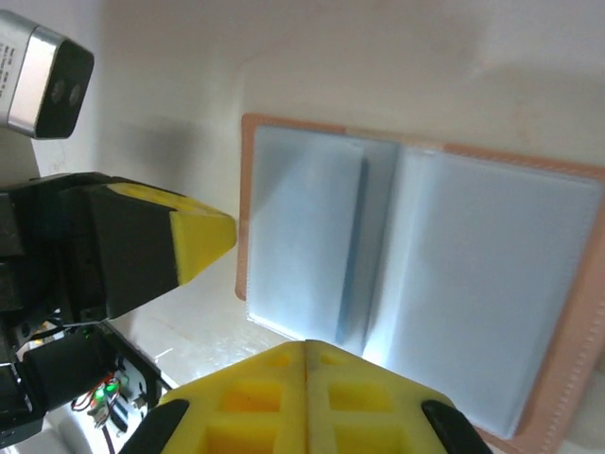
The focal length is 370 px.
**60 centimetres: is point (x=93, y=409) farther than that from the camera? Write 1 for yes and 0 for no.**
0

**Determine the distance from point (x=213, y=17) to point (x=164, y=157). Measure in centimeters. No need to be exact.**
10 centimetres

**How far from the camera would you say point (x=164, y=157) is? Measure in centimeters. No need to be exact.**
25 centimetres

**Measure the straight-line distance from point (x=362, y=267) to point (x=93, y=409). Measure in centimeters. No need to be exact.**
38 centimetres

**Which one is more distant from the lens: point (x=447, y=125) or point (x=213, y=17)?**
Point (x=213, y=17)

